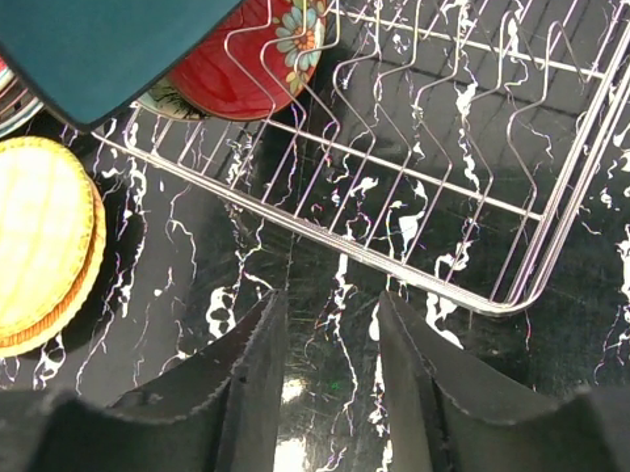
Someone sees this photo directly on a screen. Which half, right or left, should they look at to find the part of the dark teal plate at pixel (91,5)? Left.
To put the red flowered plate at pixel (208,78) at the image centre by turning the camera, should the camera turn left or right? Left.
If I pad the canvas so the dark teal plate at pixel (91,5) ends up centred, which side needs no padding, left or right? Right.
In a 1x2 grid whose cells are indexed by decreasing x, which cell contains the rack at pixel (435,156), column 1 or column 0? Column 0.
